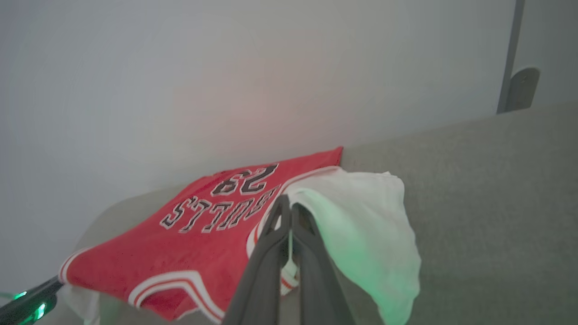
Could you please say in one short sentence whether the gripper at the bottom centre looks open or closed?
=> The gripper looks closed or nearly closed, as its dark fingers come together at their tips.
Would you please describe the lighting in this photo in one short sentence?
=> The lighting is dim, with a faint green glow on some of the nearer things.
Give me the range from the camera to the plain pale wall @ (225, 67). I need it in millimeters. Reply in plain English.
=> That's 384 millimeters.
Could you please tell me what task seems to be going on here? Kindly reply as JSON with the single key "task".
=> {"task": "handling or arranging fabric items on a grey surface"}
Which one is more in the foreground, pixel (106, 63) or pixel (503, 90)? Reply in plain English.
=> Pixel (503, 90), it seems.
